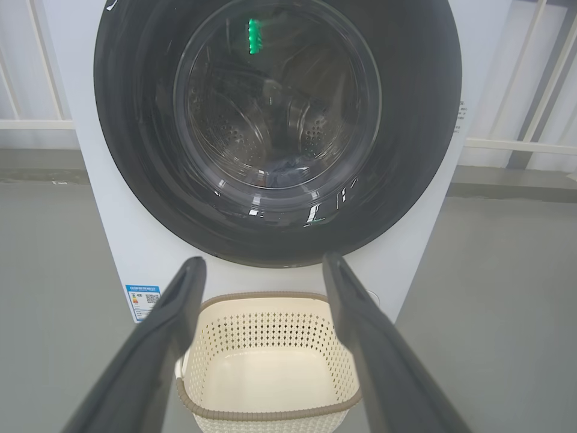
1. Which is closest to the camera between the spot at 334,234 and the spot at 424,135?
the spot at 424,135
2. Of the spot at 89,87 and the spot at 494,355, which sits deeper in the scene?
the spot at 494,355
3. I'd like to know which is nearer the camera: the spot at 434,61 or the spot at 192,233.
the spot at 434,61
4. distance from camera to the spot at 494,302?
75 cm
